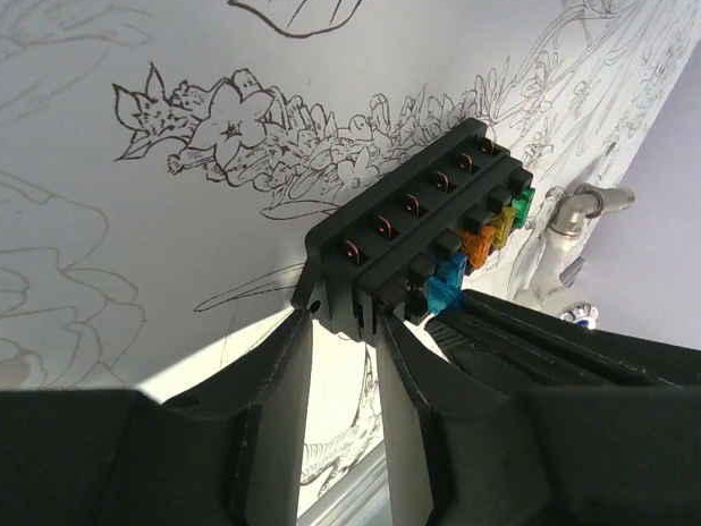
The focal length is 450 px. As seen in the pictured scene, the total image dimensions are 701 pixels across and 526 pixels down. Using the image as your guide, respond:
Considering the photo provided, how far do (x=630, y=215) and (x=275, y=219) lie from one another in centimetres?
65.6

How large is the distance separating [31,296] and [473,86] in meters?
0.160

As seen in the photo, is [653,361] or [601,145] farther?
[601,145]

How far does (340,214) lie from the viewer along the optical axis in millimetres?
147

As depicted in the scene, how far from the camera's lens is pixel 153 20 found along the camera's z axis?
0.256 ft

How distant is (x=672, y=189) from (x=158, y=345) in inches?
26.59

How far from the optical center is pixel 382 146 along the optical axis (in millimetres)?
149

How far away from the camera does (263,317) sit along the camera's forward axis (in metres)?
0.148

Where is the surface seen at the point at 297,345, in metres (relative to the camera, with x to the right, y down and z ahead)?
(-0.013, 0.020, 0.110)

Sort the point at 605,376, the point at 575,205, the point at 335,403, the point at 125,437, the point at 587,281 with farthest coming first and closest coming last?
the point at 587,281, the point at 575,205, the point at 335,403, the point at 605,376, the point at 125,437

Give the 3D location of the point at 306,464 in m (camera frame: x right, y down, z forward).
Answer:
(-0.025, 0.115, 0.251)

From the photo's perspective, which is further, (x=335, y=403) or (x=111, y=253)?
(x=335, y=403)

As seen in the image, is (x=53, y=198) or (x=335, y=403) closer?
(x=53, y=198)

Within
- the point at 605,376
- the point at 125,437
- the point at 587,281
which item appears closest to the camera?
the point at 125,437

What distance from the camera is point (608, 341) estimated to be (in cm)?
12.1

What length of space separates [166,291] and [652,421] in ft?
0.343

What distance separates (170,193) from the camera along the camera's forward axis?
0.098 metres

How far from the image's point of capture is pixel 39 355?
0.309 ft

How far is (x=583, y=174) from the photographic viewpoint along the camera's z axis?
1.306 feet

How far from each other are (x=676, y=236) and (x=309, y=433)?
0.611m

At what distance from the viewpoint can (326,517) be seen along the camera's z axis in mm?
342

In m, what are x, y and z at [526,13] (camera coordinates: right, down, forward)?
(0.069, -0.099, 0.174)
